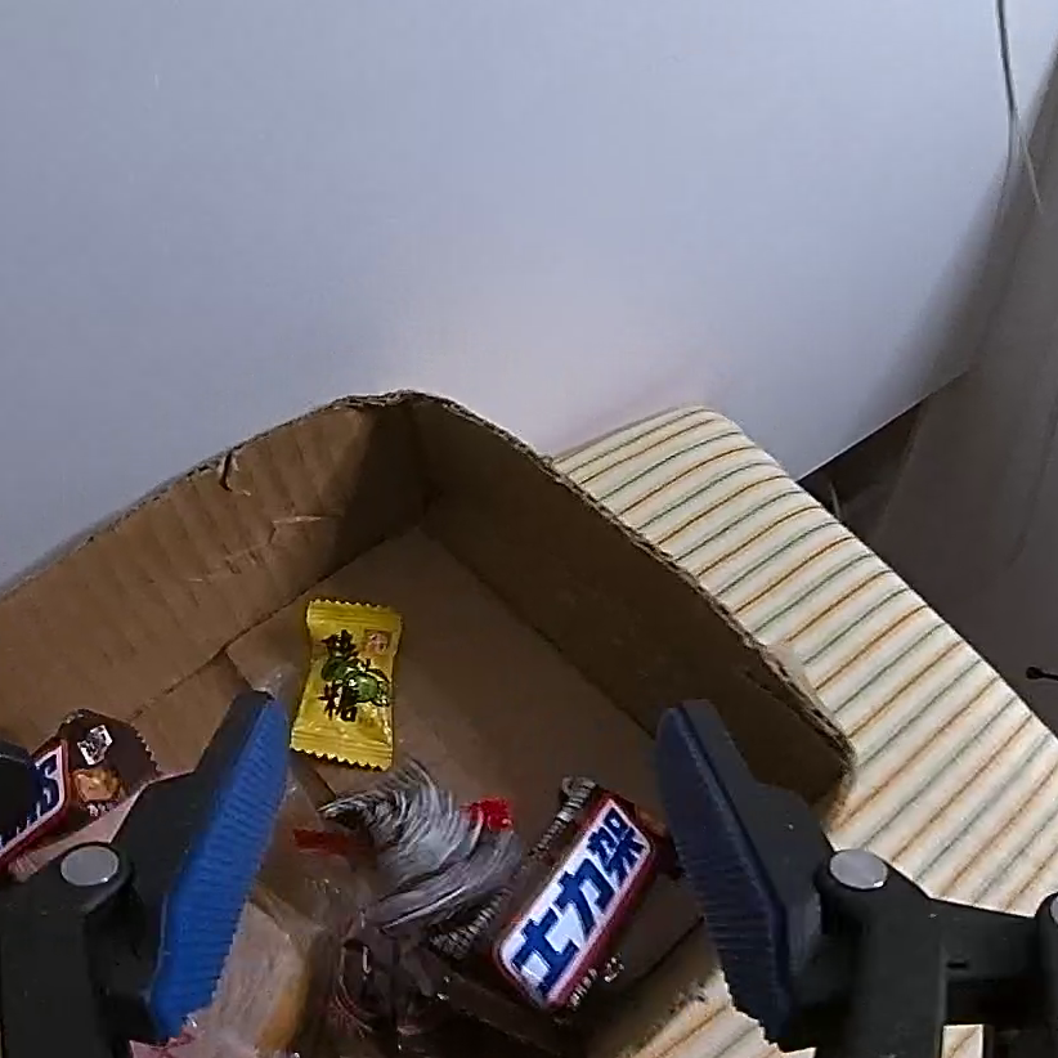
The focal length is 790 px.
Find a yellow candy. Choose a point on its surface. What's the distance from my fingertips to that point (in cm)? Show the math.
Where the fingertips would meet: at (470, 729), depth ≈ 12.9 cm
Yellow candy: at (348, 684), depth ≈ 21.5 cm
Ahead = object depth − fingertip depth = 21.5 − 12.9 = 8.6 cm
Right of the fingertips ≈ -3.3 cm
Down from the fingertips ≈ 1.2 cm
Straight-line distance = √(ahead² + right² + down²) = √(8.6² + (-3.3)² + 1.2²) = 9.3 cm
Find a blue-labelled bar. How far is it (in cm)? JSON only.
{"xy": [581, 917], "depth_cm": 14.8}
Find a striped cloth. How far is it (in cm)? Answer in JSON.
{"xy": [909, 729], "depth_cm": 20.4}
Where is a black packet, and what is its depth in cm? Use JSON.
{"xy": [421, 843], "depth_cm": 17.0}
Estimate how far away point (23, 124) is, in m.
0.132
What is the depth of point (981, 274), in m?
0.405
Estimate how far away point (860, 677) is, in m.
0.217
